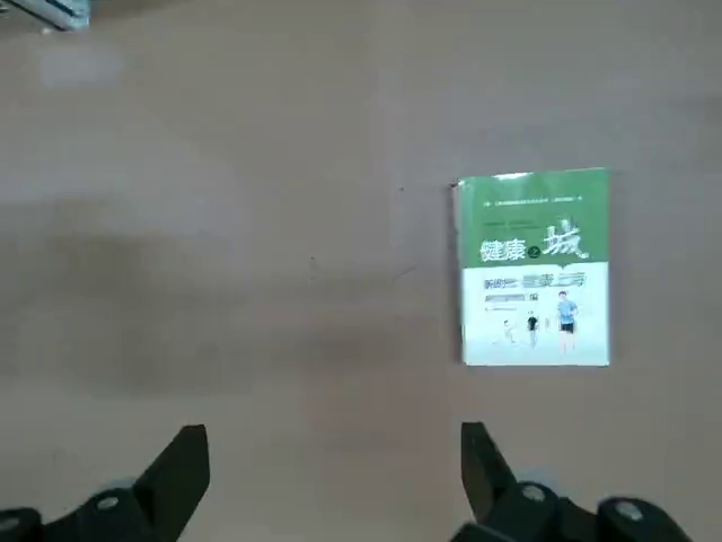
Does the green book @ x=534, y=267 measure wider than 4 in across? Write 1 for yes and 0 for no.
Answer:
1
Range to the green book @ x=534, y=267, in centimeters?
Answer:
53.4
